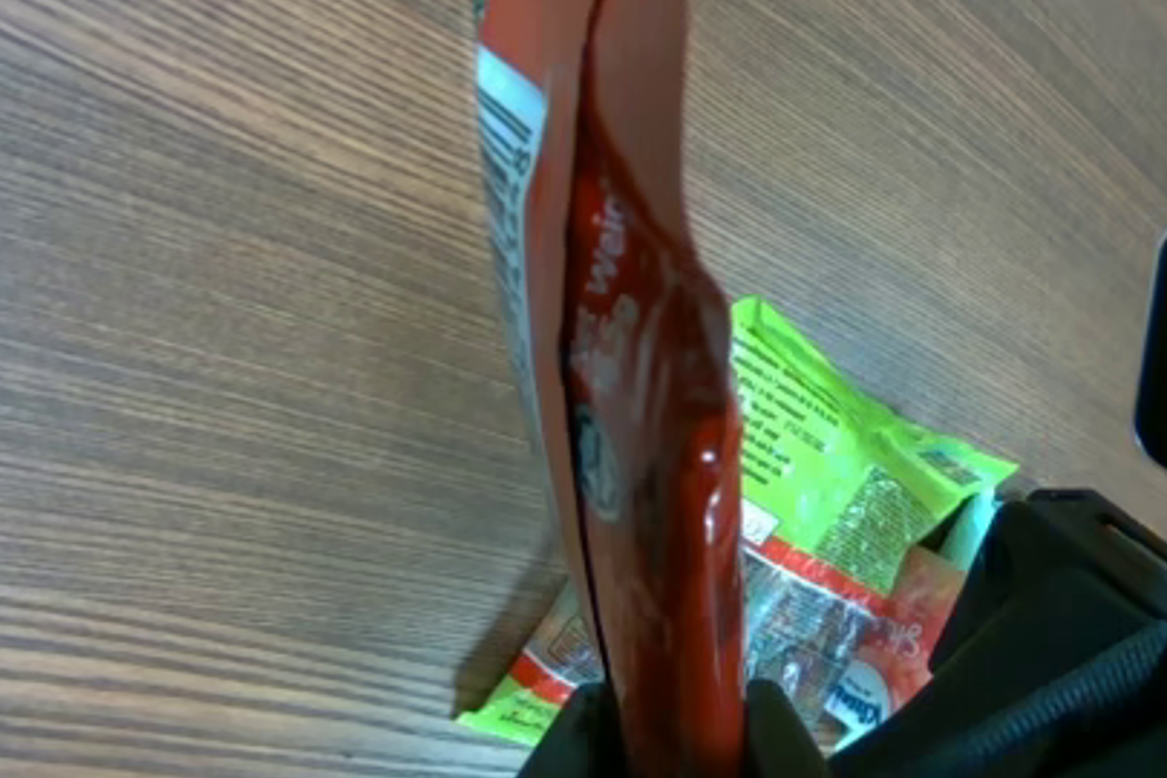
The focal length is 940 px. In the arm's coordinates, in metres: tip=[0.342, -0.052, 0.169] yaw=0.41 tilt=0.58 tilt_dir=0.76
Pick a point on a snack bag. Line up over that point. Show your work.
Snack bag: at (612, 301)
Going straight down, the gripper lands at: (313, 366)
Gap right in the image ≈ -0.011 m (as if seen from straight overhead; perspective puts the point's pixel right of the landing spot)
Gap up in the image ≈ 0.046 m
Image right, in the arm's axes = (cos(yaw), sin(yaw)) = (cos(0.41), sin(0.41)) = (0.917, 0.399)
Image up, in the arm's axes = (-sin(yaw), cos(yaw)) = (-0.399, 0.917)
Move = gap right * image right + gap up * image up = -0.011 * (0.917, 0.399) + 0.046 * (-0.399, 0.917) = (-0.028, 0.038) m
New position = tip + move = (0.342, -0.052) + (-0.028, 0.038) = (0.314, -0.014) m
Length of the move = sqrt((-0.028)^2 + 0.038^2) = 0.047 m
Lined up before moving (within 0.02 m)? 0.047 >= 0.02, so no
